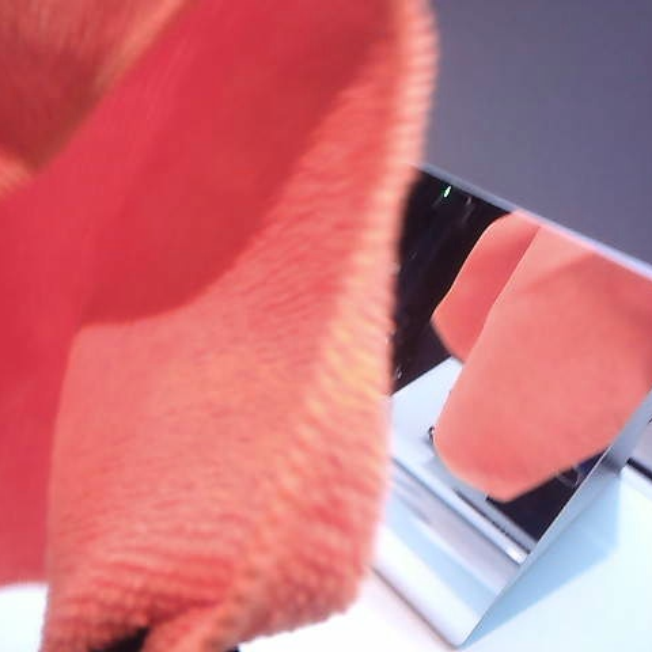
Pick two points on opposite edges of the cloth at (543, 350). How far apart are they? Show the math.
Actual span ≈ 13.7 cm
Endpoints: (464, 479), (603, 255)
Span in the image = √((603 - 464)² + (479 - 255)²) = 264 px
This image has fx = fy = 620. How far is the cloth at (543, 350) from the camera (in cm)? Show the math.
Distance from the camera = focal length × actual span / span in the image = 620 × 13.7 / 264 = 32.2 cm
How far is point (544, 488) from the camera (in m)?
0.315
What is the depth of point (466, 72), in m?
0.350
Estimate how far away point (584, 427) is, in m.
0.298
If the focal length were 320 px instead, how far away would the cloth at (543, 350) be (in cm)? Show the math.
Distance from the camera = focal length × actual span / span in the image = 320 × 13.7 / 264 = 16.6 cm
